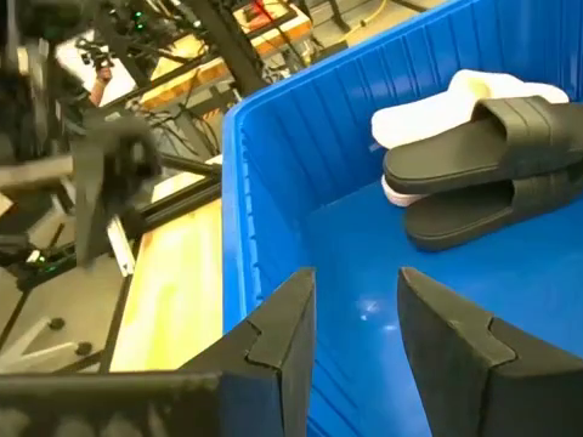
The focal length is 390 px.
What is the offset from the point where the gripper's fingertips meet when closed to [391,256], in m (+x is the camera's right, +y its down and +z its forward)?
(0.105, 0.030, 0.378)

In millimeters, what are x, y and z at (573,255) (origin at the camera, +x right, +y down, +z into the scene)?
(283, 37, 371)

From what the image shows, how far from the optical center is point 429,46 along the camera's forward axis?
0.508 m

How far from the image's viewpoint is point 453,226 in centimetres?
43.0

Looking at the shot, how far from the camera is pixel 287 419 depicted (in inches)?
2.42

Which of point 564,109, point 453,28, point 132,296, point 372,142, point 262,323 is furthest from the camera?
point 132,296

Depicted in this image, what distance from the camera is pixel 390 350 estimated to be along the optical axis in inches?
15.38

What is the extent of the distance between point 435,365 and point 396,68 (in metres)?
0.511

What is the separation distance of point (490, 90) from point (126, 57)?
2.049 m

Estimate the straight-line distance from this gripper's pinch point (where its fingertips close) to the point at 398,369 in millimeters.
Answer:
303

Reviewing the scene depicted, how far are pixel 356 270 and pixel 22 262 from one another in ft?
2.335

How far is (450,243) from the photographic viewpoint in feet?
1.430

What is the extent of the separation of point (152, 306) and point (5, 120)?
43.3cm

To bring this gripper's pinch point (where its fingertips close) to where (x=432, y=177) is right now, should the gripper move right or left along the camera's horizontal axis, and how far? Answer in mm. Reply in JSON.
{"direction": "right", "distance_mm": 129}

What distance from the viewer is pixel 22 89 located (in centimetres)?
26.6

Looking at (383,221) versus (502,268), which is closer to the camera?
(502,268)

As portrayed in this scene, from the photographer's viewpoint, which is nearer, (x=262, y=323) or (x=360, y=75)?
(x=262, y=323)

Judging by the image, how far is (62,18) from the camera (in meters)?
0.337

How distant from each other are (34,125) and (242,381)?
28.4cm

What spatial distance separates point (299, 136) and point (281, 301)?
0.495 m

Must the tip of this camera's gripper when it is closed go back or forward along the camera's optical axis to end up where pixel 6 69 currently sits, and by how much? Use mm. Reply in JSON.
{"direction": "forward", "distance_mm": 151}

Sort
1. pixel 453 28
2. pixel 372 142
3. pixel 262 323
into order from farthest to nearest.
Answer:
pixel 372 142
pixel 453 28
pixel 262 323

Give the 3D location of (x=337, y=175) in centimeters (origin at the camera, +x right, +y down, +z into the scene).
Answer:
(7.0, -6.5, 59.8)

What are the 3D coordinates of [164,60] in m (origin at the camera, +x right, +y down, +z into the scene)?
(-0.623, -0.785, 2.010)

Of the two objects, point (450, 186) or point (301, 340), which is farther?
point (450, 186)

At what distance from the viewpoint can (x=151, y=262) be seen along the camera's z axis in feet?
2.431

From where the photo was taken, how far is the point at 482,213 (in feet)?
1.389
